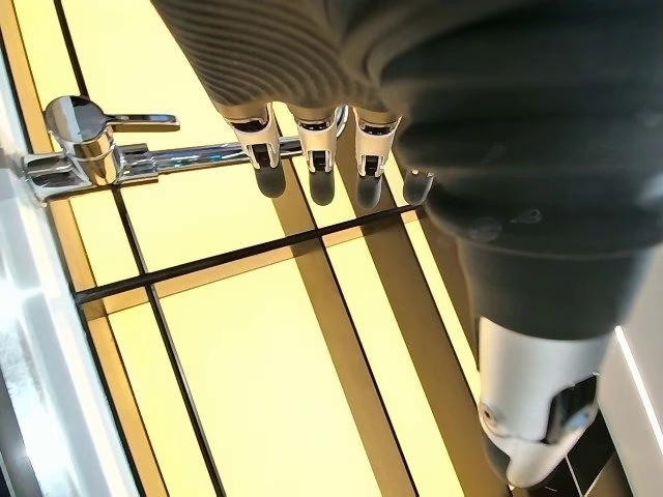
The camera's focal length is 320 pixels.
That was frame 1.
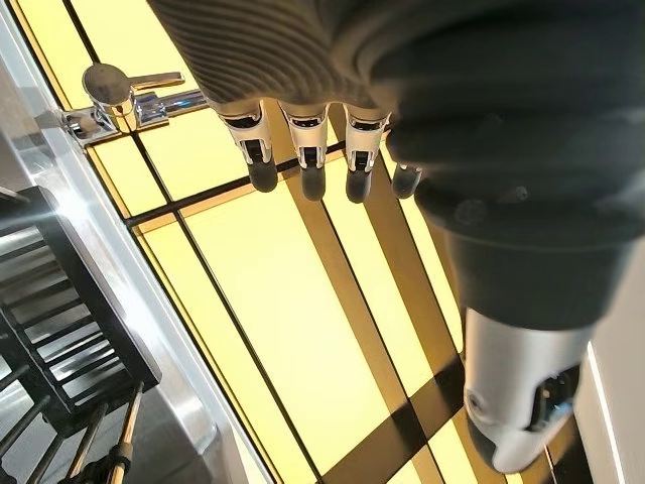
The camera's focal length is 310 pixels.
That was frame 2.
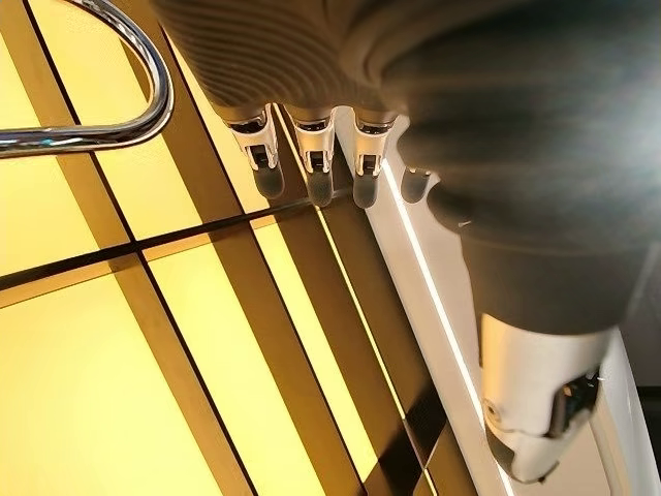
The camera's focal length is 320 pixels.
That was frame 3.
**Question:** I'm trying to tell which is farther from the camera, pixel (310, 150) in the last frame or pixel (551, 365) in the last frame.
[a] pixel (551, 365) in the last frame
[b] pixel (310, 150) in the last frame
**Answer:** [b]

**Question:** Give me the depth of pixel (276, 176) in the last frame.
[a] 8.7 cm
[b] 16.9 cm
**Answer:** [b]

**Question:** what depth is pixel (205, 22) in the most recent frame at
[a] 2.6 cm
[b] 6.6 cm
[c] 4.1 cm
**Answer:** [b]

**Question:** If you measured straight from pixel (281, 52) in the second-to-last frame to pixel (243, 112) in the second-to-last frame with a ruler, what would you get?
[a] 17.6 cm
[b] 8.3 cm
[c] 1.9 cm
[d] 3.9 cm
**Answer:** [d]

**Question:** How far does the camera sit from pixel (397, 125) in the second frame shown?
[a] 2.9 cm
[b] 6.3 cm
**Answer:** [b]

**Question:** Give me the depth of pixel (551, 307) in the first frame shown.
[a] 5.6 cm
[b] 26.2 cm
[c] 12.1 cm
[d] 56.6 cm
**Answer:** [a]

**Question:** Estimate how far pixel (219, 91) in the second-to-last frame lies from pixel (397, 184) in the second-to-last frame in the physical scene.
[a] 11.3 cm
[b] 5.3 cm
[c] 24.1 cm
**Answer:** [a]

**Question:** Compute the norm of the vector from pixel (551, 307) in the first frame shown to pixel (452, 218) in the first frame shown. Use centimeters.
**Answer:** 2.3 cm

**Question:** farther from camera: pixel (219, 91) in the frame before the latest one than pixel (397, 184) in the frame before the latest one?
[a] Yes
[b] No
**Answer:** [b]

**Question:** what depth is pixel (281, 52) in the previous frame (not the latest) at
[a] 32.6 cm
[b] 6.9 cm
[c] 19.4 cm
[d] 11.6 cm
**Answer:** [b]

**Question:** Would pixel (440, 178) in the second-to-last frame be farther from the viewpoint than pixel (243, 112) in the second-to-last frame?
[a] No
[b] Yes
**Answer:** [a]

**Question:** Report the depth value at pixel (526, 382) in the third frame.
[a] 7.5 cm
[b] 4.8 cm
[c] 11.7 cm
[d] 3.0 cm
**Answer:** [a]

